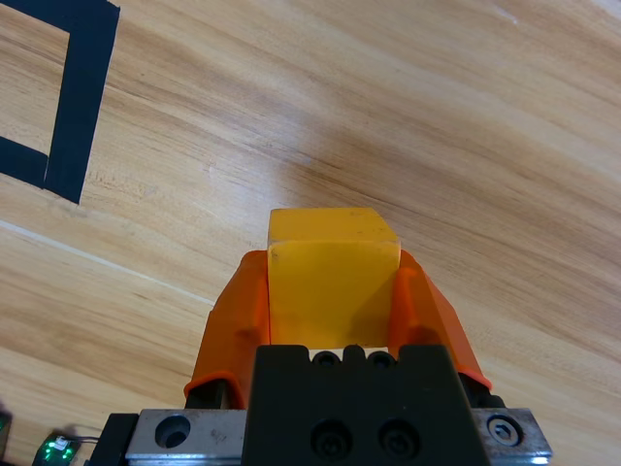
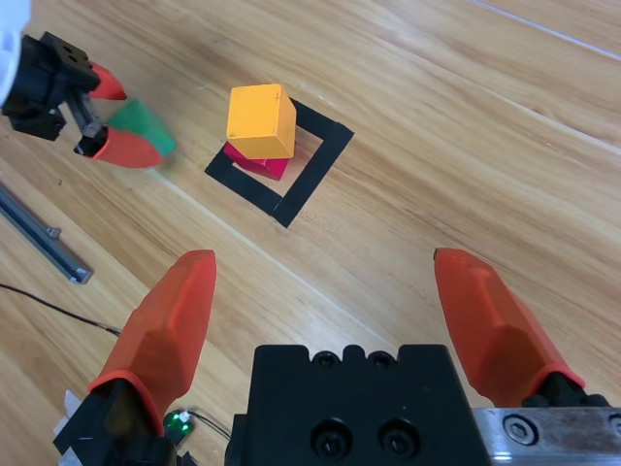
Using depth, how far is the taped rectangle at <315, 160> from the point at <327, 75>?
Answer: 8.3 cm
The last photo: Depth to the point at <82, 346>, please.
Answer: 35.6 cm
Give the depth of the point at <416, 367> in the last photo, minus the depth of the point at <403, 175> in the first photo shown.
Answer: -11.9 cm
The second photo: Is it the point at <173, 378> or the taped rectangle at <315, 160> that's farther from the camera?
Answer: The taped rectangle at <315, 160>
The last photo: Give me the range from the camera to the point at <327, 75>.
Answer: 34.9 cm
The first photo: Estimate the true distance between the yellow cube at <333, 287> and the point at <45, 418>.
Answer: 27.0 cm
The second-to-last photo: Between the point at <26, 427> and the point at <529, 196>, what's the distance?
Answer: 36.6 cm
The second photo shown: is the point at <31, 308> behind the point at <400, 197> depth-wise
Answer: Yes
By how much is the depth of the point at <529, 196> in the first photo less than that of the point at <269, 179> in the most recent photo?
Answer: 14.5 cm
